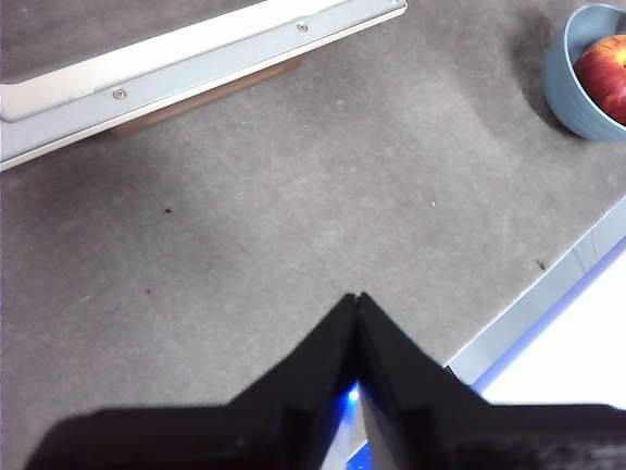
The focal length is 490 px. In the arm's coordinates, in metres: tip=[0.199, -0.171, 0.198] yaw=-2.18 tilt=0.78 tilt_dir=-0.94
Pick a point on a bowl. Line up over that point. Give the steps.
Bowl: pixel (570, 100)
Spot straight below the gripper: (259, 371)
Offset right in the image ≈ 0.229 m
Offset up in the image ≈ 0.208 m
Image right, in the arm's axes = (cos(yaw), sin(yaw)) = (cos(-2.18), sin(-2.18)) = (-0.572, -0.820)
Image up, in the arm's axes = (-sin(yaw), cos(yaw)) = (0.820, -0.572)
Move = offset right × image right + offset up × image up = 0.229 × (-0.572, -0.820) + 0.208 × (0.820, -0.572) = (0.040, -0.307) m
Target = tip + move = (0.199, -0.171) + (0.040, -0.307) = (0.239, -0.478) m
Length of the move = √(0.040² + (-0.307)²) = 0.310 m
Lined up before moving (within 0.02 m)? 0.310 ≥ 0.02, so no
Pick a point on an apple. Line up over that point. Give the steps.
Apple: pixel (621, 77)
Spot straight below the gripper: (259, 371)
Offset right in the image ≈ 0.263 m
Offset up in the image ≈ 0.224 m
Image right, in the arm's axes = (cos(yaw), sin(yaw)) = (cos(-2.18), sin(-2.18)) = (-0.572, -0.820)
Image up, in the arm's axes = (-sin(yaw), cos(yaw)) = (0.820, -0.572)
Move = offset right × image right + offset up × image up = 0.263 × (-0.572, -0.820) + 0.224 × (0.820, -0.572) = (0.033, -0.344) m
Target = tip + move = (0.199, -0.171) + (0.033, -0.344) = (0.232, -0.515) m
Length of the move = √(0.033² + (-0.344)²) = 0.346 m
Lined up before moving (within 0.02 m)? 0.346 ≥ 0.02, so no
